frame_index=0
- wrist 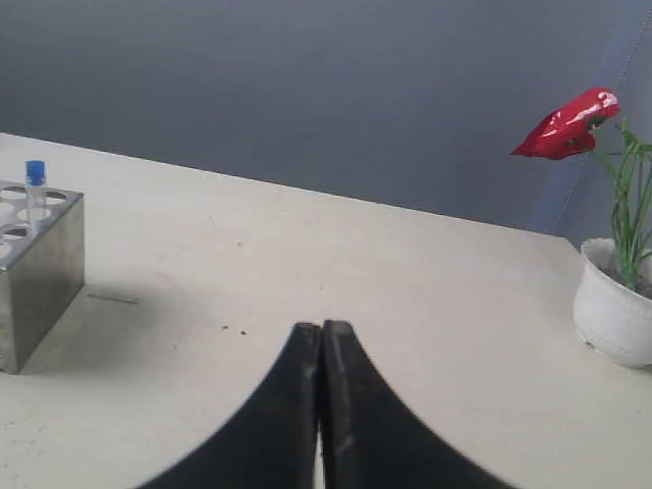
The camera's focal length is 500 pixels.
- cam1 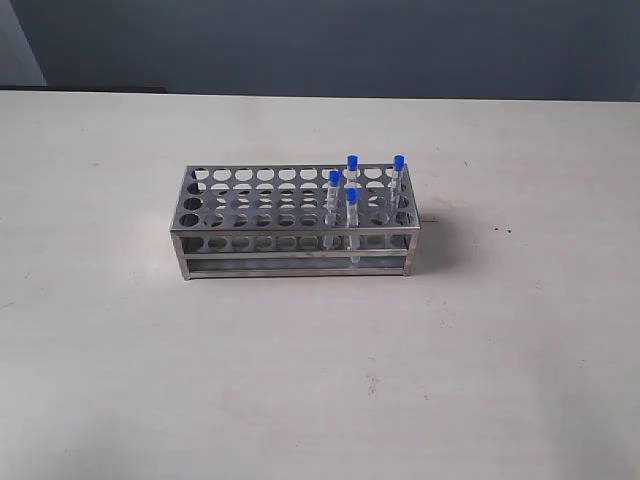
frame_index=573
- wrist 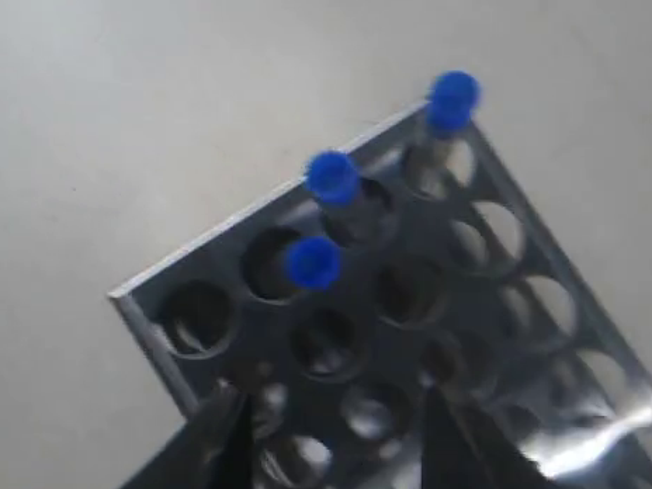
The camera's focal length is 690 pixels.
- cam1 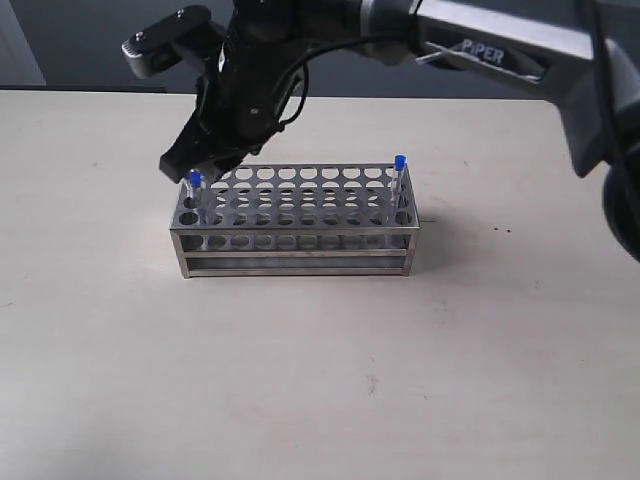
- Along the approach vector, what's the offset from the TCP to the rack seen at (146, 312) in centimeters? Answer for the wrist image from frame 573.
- About 6.3cm, forward only.
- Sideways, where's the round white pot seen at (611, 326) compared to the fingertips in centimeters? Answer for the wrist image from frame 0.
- 26.7cm to the right.
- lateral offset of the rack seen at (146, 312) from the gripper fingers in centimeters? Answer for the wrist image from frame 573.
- For the rack seen at (146, 312): 5.0cm to the left.
